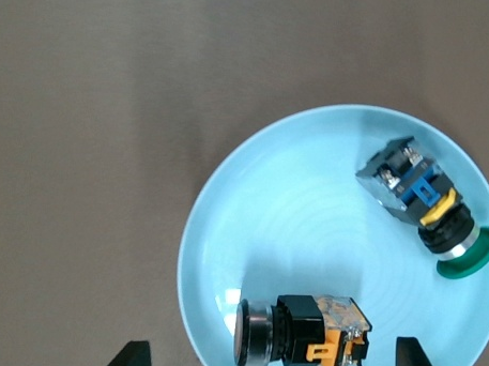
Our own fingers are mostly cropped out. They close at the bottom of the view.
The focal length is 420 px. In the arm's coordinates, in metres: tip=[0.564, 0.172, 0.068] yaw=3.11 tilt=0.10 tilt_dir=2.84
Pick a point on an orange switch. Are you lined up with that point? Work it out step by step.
Orange switch: at (305, 334)
Spot straight below the gripper: (272, 302)
Offset right in the picture ≈ 0.015 m
Offset up in the picture ≈ -0.014 m
Picture right, in the arm's axes = (cos(yaw), sin(yaw)) = (cos(3.11), sin(3.11)) = (-1.000, 0.032)
Picture up, in the arm's axes = (-sin(yaw), cos(yaw)) = (-0.032, -1.000)
Move = offset right × picture right + offset up × picture up = 0.015 × (-1.000, 0.032) + (-0.014) × (-0.032, -1.000) = (-0.015, 0.014) m
New position = tip + move = (0.564, 0.172) + (-0.015, 0.014) = (0.549, 0.186) m
Length of the move = √((-0.015)² + 0.014²) = 0.021 m
Lined up (within 0.02 m)? 0.021 ≥ 0.02, so no
